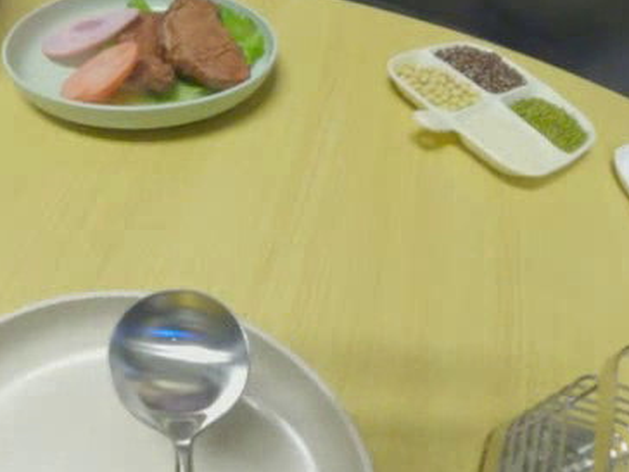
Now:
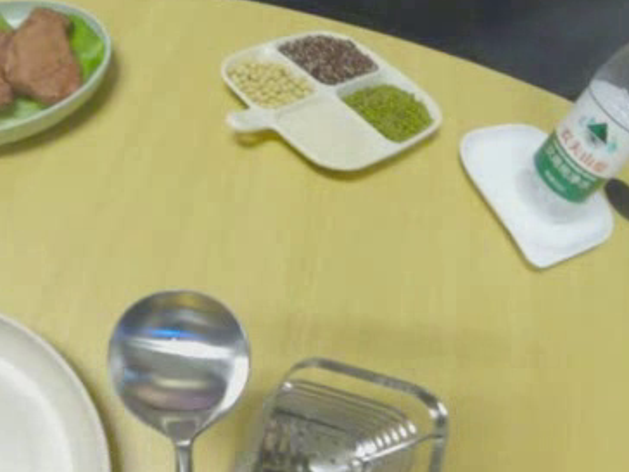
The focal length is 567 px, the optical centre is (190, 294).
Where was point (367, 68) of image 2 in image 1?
[519, 80]
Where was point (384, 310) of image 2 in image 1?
[583, 317]
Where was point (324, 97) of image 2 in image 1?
[491, 104]
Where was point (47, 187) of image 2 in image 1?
[225, 175]
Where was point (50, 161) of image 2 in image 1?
[222, 150]
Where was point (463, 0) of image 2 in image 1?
[579, 22]
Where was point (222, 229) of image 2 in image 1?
[422, 229]
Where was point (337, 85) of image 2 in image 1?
[500, 94]
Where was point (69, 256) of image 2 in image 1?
[266, 251]
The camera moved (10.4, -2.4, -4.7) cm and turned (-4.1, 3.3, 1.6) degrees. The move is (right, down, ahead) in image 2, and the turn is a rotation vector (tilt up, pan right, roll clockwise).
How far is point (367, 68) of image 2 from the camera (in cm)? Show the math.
Match in image 1: (519, 80)
Lens distortion: too large to triangulate
Depth ~ 46.7 cm
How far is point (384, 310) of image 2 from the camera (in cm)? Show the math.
Match in image 1: (583, 317)
Lens distortion: too large to triangulate
Depth ~ 35.8 cm
